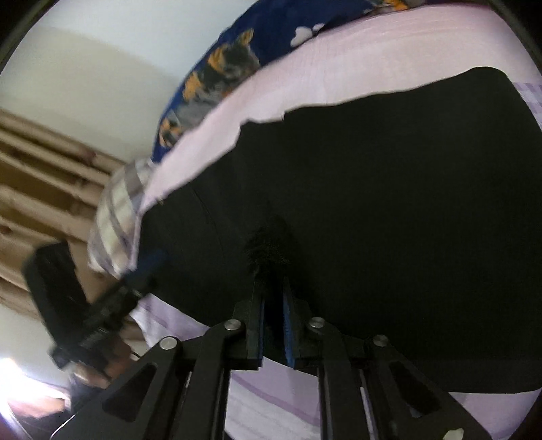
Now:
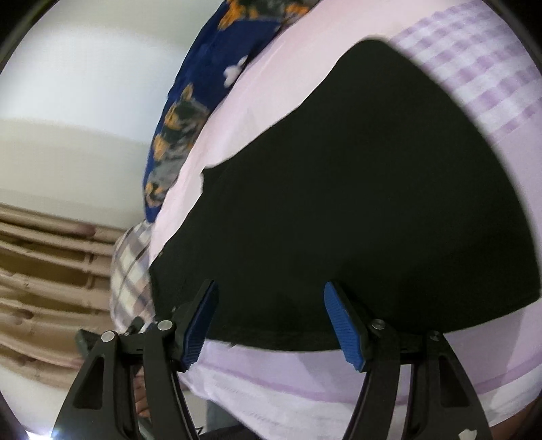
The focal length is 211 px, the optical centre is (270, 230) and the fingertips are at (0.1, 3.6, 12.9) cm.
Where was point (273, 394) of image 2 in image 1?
[264, 405]
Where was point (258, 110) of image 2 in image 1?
[325, 81]
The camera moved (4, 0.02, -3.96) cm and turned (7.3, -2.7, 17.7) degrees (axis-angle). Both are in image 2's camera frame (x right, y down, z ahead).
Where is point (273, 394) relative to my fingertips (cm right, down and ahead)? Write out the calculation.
Match in image 1: (264, 405)
Lens distortion: too large to triangulate
Depth by eye ~ 14.2 cm
Right of the camera ~ 0.3 cm
Down from the camera ~ 14.3 cm
From the fingertips = (right, down, depth) - fingertips = (0.3, 14.3, 14.2) - (0.1, 3.6, 12.9) = (0.2, 10.7, 1.3) cm
Would the fingertips close on that exact spot? no
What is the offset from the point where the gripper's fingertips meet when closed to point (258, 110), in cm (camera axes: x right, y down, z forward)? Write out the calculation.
Match in image 1: (325, 81)
Lens distortion: too large to triangulate
Depth by eye ~ 24.4 cm
Right of the camera ~ -1.5 cm
Down from the camera ~ -15.7 cm
From the fingertips = (right, down, depth) - fingertips = (-1.5, -15.7, 24.4) - (0.1, 3.6, 12.9) = (-1.6, -19.3, 11.5) cm
Would the fingertips close on that exact spot? no
